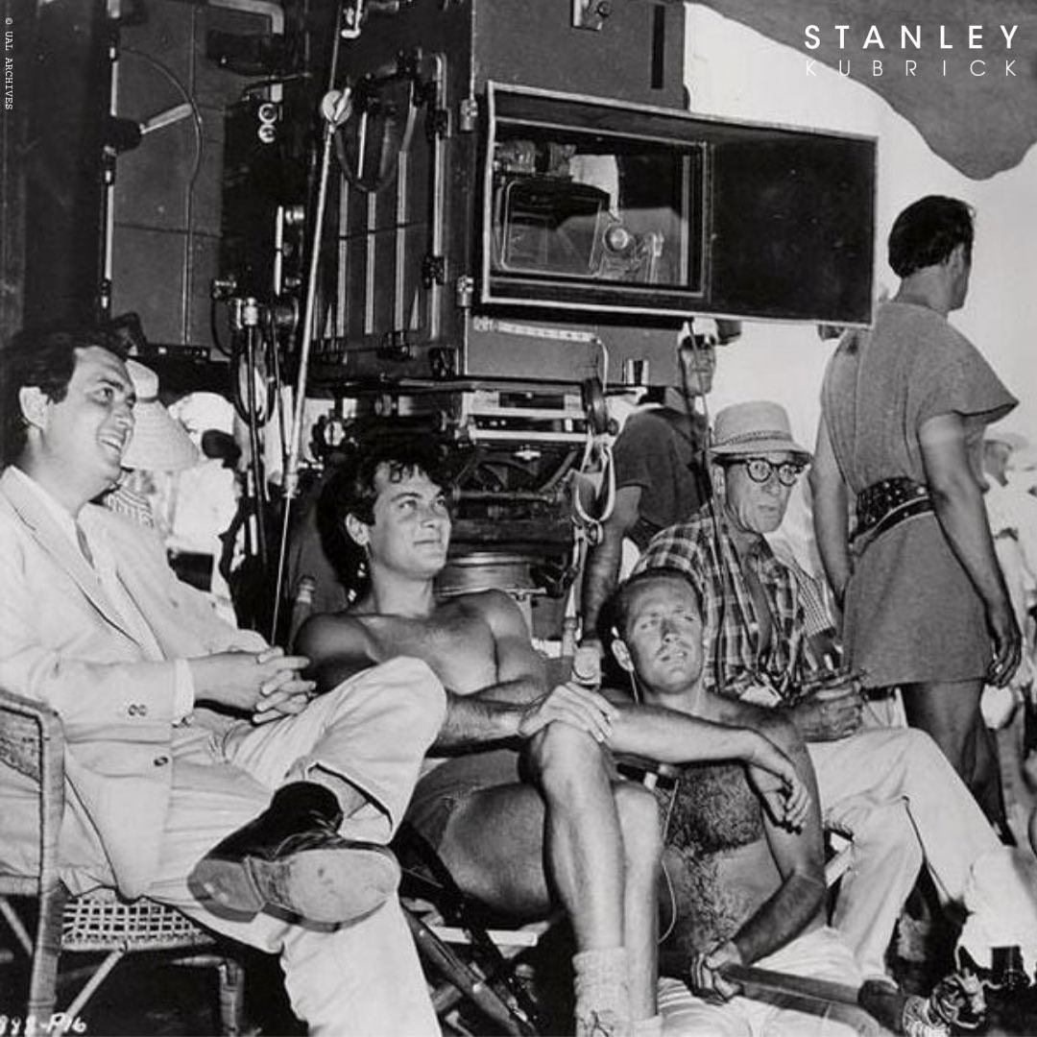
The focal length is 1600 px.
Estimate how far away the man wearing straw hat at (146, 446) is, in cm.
369.3
